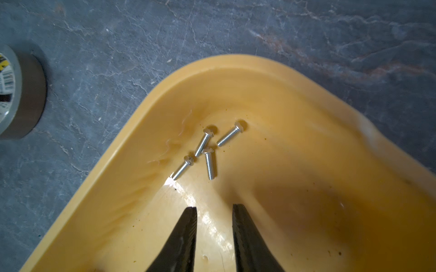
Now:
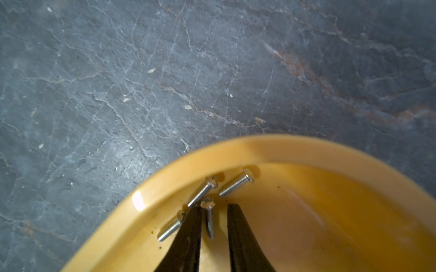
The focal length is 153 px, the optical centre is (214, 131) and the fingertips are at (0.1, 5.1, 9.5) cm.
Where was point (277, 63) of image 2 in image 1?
[260, 43]
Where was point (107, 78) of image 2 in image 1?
[141, 69]
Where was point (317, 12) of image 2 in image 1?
[290, 1]
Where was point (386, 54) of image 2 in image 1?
[354, 23]
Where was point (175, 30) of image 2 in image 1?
[185, 31]
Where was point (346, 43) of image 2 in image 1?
[317, 20]
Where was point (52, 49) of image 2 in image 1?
[108, 54]
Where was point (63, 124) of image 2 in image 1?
[113, 103]
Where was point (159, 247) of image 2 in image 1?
[174, 189]
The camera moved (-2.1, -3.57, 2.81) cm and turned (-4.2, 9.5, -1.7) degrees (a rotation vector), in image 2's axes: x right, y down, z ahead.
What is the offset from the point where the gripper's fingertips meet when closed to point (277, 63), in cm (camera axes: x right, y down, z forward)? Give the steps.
Same point in image 1: (260, 43)
Lens distortion: small
Without the rotation = (260, 43) rotated by (4.2, -9.5, 1.7) degrees = (238, 32)
Shift in x = 238 − 277 = -39 px
Pixels from centre = 238 − 214 = 24 px
Depth = (focal length × move right − pixels from centre × move ahead) ÷ shift = (153 × (-2.1) − 24 × 2.81) ÷ (-39) = (-321.3 − 67.44) ÷ (-39) = -388.74 ÷ (-39) = 10.0 cm
Right of the camera ≈ 4.1 cm
Down from the camera ≈ -4.2 cm
Offset = (right, down, depth) − fingertips = (4.1, -4.2, 10.0) − (0.1, 5.1, 9.5) = (4.0, -9.3, 0.5) cm
Between the fingers? no
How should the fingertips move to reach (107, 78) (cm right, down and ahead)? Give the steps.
Same point in image 1: (141, 69)
Lens distortion: small, but non-square pixels can throw off triangulation
Depth ≈ 10.1 cm
Right of the camera ≈ -7.1 cm
Down from the camera ≈ -3.3 cm
Offset = (right, down, depth) − fingertips = (-7.1, -3.3, 10.1) − (0.1, 5.1, 9.5) = (-7.2, -8.4, 0.6) cm
Between the fingers? no
